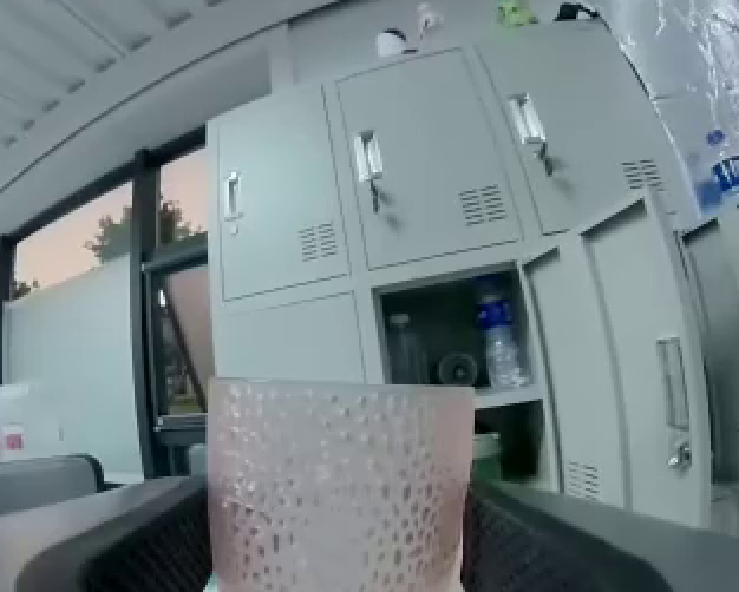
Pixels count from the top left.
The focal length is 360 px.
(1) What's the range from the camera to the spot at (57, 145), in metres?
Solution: Estimated at 1.529 metres.
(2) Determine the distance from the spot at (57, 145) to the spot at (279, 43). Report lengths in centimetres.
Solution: Looks like 144.2 centimetres.
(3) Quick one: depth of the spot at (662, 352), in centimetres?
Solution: It's 32.1 centimetres away.
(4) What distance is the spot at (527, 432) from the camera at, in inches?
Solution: Approximately 28.1 inches.
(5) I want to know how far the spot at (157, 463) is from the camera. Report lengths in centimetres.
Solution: Roughly 139.0 centimetres from the viewpoint.
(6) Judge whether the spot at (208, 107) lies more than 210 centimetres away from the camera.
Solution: nope
